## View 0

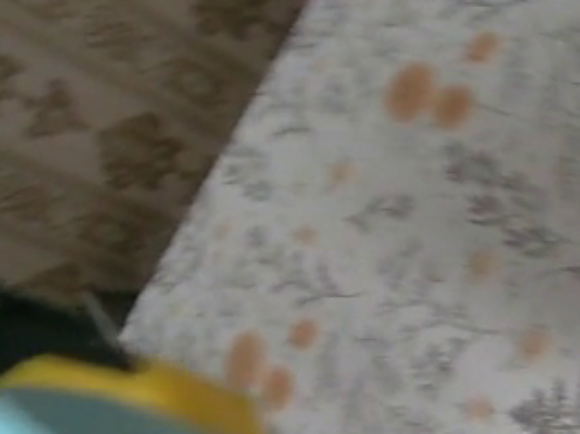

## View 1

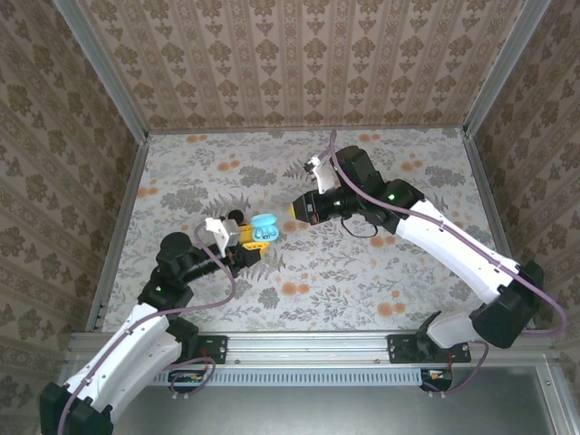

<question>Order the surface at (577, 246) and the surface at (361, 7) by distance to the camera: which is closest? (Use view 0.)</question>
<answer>surface at (577, 246)</answer>
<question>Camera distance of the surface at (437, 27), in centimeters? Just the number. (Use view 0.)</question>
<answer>53.5</answer>
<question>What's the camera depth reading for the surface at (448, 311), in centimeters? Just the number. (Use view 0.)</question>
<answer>45.1</answer>
